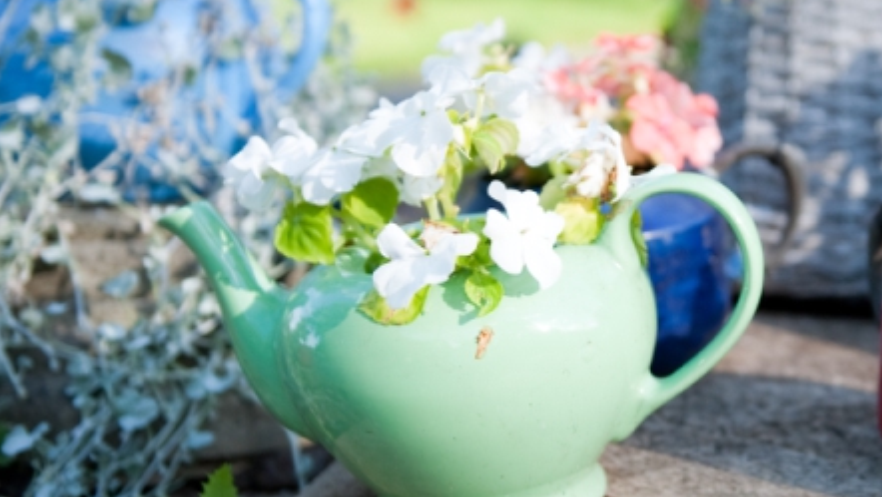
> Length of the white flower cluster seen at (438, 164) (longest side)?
15.9 centimetres.
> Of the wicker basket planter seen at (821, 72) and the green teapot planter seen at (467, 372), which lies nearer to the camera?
The green teapot planter.
